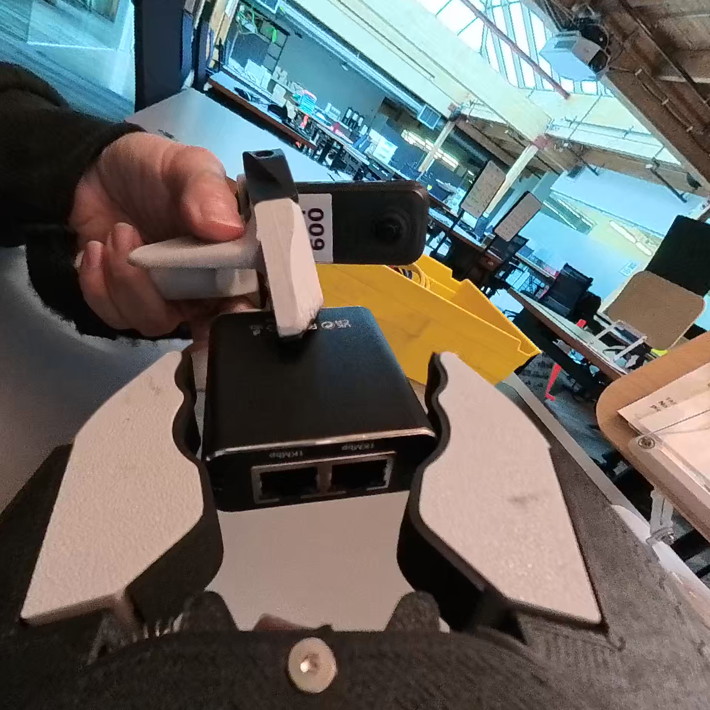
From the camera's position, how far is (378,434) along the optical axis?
3.59 inches

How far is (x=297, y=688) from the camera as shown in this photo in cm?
4.6

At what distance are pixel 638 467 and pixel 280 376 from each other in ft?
1.34

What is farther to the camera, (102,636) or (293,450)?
(293,450)

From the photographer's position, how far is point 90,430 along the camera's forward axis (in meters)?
0.09

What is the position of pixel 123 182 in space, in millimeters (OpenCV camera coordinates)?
(-106, -78, 182)

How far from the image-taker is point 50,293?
184 mm

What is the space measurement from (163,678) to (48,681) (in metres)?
0.02

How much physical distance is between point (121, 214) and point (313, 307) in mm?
138

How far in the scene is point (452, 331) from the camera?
0.46m

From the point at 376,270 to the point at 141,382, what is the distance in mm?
315

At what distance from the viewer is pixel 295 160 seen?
1481 millimetres

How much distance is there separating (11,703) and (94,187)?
21.0 centimetres

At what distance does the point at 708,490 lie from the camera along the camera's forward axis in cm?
35.2

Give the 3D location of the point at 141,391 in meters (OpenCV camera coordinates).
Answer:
(-0.054, 0.009, 0.099)

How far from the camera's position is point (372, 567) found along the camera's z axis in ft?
0.76

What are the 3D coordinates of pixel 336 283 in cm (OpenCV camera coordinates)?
(-2.0, -6.6, 39.8)

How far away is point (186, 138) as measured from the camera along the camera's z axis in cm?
76.5

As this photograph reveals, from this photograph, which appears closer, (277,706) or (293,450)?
(277,706)

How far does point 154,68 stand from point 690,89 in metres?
6.71
